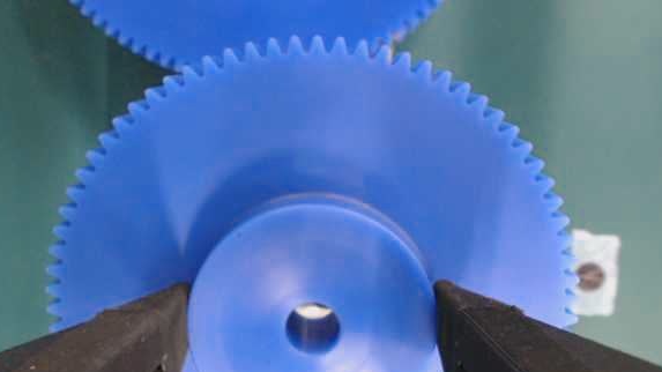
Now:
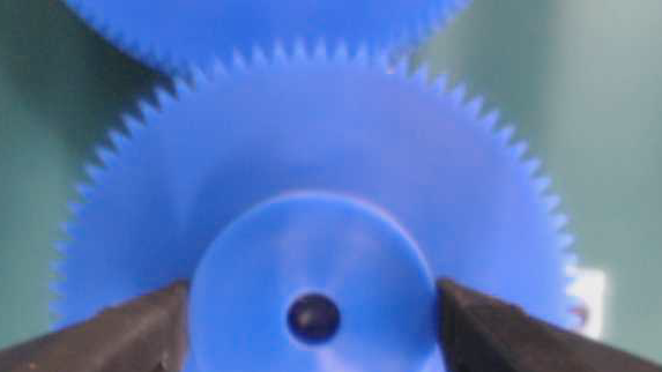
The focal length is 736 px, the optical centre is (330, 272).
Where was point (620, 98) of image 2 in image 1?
hidden
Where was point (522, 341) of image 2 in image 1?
on the gripper
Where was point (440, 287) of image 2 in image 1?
moved
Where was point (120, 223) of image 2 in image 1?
hidden
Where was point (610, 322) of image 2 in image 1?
out of view
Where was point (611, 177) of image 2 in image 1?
hidden
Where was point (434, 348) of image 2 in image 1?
moved
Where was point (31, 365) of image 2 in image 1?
on the gripper
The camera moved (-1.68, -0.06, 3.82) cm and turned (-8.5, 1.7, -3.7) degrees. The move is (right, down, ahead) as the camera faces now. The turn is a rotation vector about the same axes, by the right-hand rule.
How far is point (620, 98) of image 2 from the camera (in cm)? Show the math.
Match in image 1: hidden, so can't triangulate
Depth ≈ 22.9 cm
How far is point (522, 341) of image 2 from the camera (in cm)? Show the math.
Match in image 1: it moves with the camera, so can't triangulate
Depth ≈ 11.9 cm
